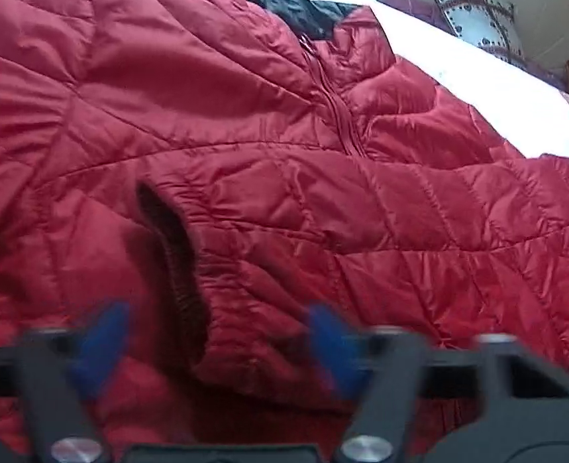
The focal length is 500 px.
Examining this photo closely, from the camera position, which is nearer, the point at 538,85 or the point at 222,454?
the point at 222,454

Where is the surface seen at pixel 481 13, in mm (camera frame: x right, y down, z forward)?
(663, -687, 1411)

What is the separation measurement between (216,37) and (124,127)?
0.095 m

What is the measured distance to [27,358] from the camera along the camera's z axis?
0.273ft

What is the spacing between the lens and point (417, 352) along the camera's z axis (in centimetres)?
9.7

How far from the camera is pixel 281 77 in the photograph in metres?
0.278

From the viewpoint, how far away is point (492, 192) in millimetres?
316

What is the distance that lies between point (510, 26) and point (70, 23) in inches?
65.37

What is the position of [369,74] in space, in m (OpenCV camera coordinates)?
(0.064, -0.112, 0.345)

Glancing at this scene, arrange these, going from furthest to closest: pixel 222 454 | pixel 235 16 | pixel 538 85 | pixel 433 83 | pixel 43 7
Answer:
1. pixel 538 85
2. pixel 433 83
3. pixel 235 16
4. pixel 43 7
5. pixel 222 454

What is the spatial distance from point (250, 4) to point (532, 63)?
6.105ft

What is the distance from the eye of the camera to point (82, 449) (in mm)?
61

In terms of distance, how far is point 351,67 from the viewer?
13.29 inches

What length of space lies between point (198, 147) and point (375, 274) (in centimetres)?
9.7

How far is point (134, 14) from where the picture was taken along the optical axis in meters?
0.233

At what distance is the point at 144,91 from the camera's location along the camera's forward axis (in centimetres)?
21.9

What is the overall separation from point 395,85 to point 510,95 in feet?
1.138

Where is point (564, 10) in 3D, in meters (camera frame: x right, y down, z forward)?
(1.143, -0.831, 1.592)

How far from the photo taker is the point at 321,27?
36.1 cm

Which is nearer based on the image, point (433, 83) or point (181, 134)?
point (181, 134)

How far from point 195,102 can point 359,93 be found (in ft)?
0.428

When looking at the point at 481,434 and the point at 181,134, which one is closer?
the point at 481,434

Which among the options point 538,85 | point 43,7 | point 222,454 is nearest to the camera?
point 222,454
